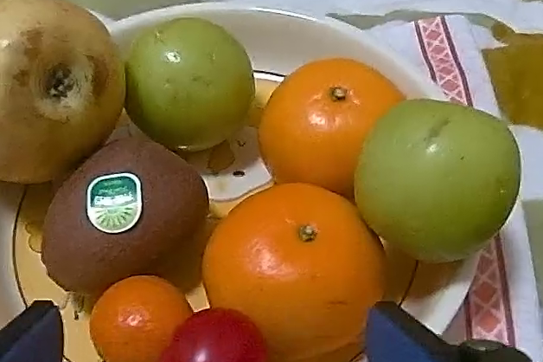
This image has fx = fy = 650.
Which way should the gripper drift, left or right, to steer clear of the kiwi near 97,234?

right

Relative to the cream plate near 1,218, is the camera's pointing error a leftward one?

no

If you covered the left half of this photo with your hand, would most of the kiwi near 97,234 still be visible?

no

